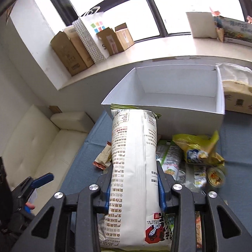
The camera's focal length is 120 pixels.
Give me the range from the camera to the long white snack bag seen at column 134, row 165. 8.9 cm.
Give me the range from the camera to the point at column 170, row 90. 40.4 cm.
Give me the range from the camera to the point at column 113, row 219. 6.2 cm.
Give me the range from the camera to the point at column 69, row 163. 80.5 cm.
Give me the range from the camera to the point at column 142, row 203. 7.1 cm.
Give me the range from the camera to the point at column 185, row 196. 6.0 cm.
